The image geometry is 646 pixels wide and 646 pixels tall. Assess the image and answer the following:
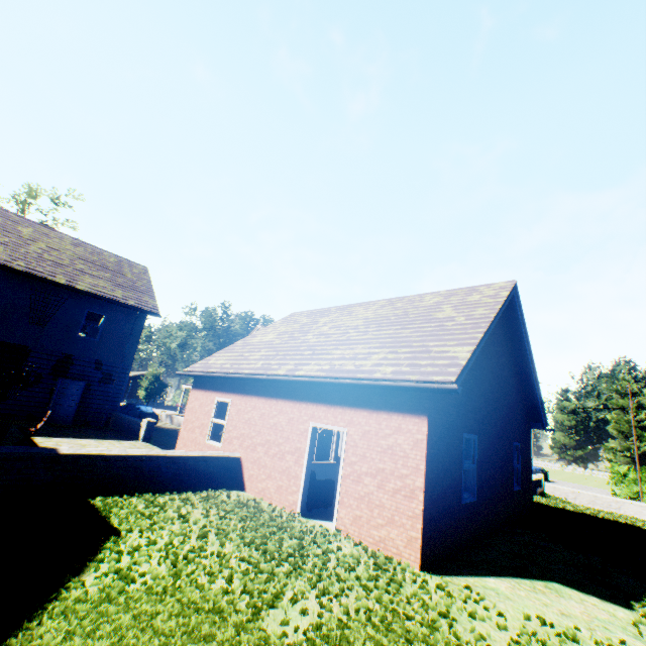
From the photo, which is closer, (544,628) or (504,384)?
(544,628)

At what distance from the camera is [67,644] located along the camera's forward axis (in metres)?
2.94

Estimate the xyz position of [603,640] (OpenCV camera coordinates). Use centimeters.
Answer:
(383, 435, 442)

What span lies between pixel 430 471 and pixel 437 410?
1251mm

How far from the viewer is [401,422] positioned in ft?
22.7

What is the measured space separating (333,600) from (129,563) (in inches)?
112

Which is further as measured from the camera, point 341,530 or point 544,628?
point 341,530

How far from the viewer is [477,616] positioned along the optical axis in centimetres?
448

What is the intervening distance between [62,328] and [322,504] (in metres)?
16.6

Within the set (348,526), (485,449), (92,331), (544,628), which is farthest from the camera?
(92,331)

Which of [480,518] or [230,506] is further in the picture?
[480,518]

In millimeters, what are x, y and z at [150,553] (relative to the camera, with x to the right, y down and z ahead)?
(-2560, 3431, 4805)

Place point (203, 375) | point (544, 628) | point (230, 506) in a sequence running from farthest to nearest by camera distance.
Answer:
point (203, 375) → point (230, 506) → point (544, 628)

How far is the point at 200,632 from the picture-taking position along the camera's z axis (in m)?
3.33

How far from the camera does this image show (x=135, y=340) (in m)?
19.5

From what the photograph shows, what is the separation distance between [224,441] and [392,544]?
6484 millimetres

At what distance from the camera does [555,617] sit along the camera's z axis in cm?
485

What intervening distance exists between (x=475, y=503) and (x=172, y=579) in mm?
7224

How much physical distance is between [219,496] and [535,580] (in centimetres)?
692

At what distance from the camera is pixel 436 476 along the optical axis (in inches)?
264

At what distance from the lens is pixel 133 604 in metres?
3.60

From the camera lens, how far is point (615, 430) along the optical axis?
77.0m

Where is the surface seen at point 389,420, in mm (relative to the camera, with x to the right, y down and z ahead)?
(1459, 2150, 7129)
